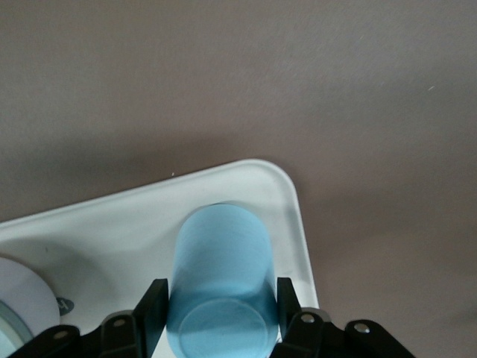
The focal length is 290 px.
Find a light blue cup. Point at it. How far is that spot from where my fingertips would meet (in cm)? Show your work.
Where the fingertips would meet: pixel (222, 291), depth ≈ 16.4 cm
Light blue cup: pixel (222, 306), depth ≈ 13.1 cm
Forward = object depth − fingertip depth = 13.1 − 16.4 = -3.3 cm
Right of the fingertips ≈ 0.2 cm
Down from the fingertips ≈ -0.6 cm
Straight-line distance = √(forward² + right² + down²) = √((-3.3)² + 0.2² + (-0.6)²) = 3.4 cm
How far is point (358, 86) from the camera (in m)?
0.210
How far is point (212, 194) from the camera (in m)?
0.216
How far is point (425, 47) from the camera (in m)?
0.208
